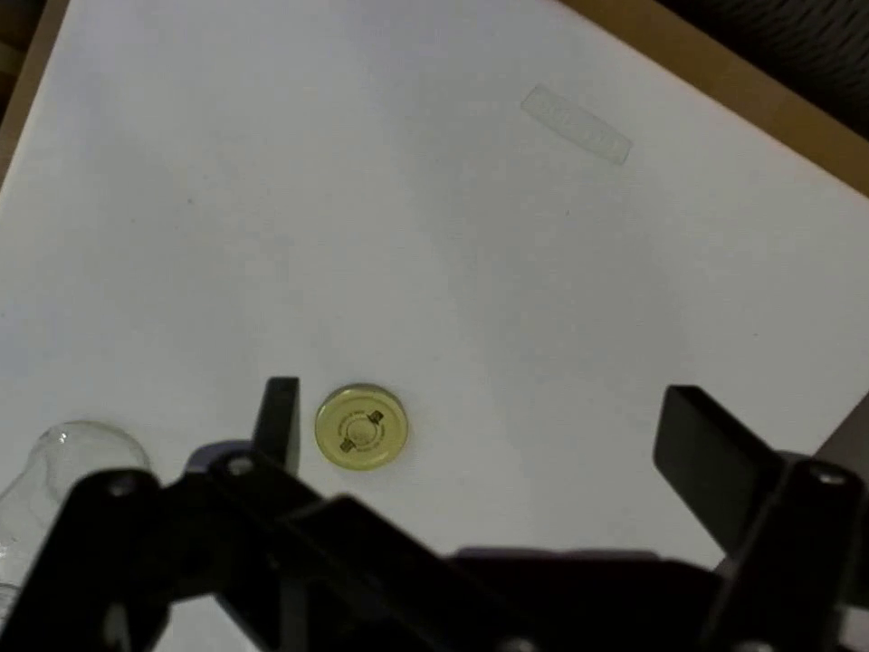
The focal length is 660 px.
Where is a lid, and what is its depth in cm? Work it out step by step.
Location: (362, 426)
Edges: (314, 427), (408, 427)
Size in pixels = 408 - 314 = 94 px
Real size: about 6.6 cm
Distance = focal length * real size / size in pixels = 660 * 6.6 / 94 = 46.3 cm
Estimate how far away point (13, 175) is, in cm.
40.3
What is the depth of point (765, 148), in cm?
42.4
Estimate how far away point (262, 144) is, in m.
0.402
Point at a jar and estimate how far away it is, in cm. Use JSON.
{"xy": [4, 533], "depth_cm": 33.9}
